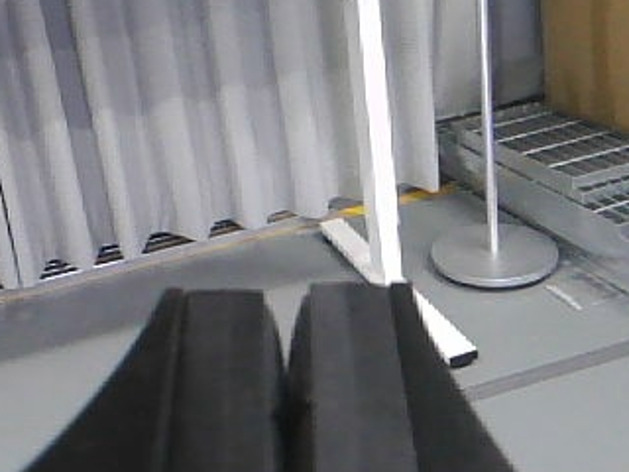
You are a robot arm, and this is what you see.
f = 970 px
**Question:** The spot at (x=170, y=457) or the spot at (x=109, y=59): which one is farther away from the camera?
**Answer:** The spot at (x=109, y=59) is the farther one.

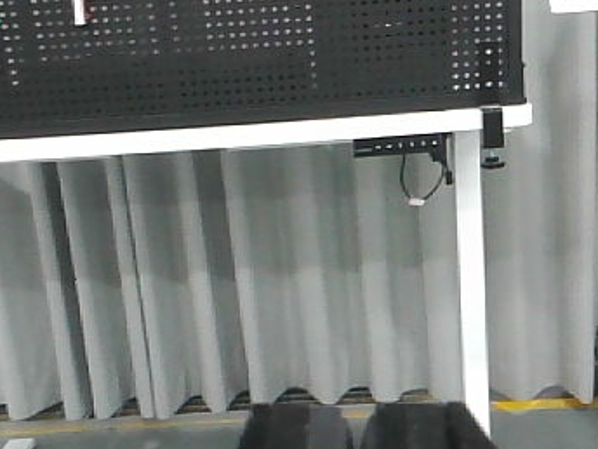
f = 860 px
**Question:** The spot at (x=68, y=274) or the spot at (x=524, y=101): which one is farther away from the camera?
**Answer:** The spot at (x=68, y=274) is the farther one.

